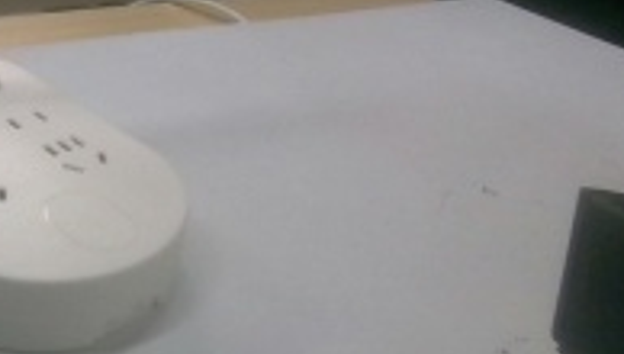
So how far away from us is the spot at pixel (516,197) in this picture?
36 cm
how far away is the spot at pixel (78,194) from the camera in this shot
23 cm
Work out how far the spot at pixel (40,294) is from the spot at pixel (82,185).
5 cm
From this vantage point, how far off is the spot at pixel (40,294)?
19 cm
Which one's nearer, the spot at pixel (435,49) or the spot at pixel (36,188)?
The spot at pixel (36,188)
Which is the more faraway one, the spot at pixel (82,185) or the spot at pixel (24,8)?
The spot at pixel (24,8)
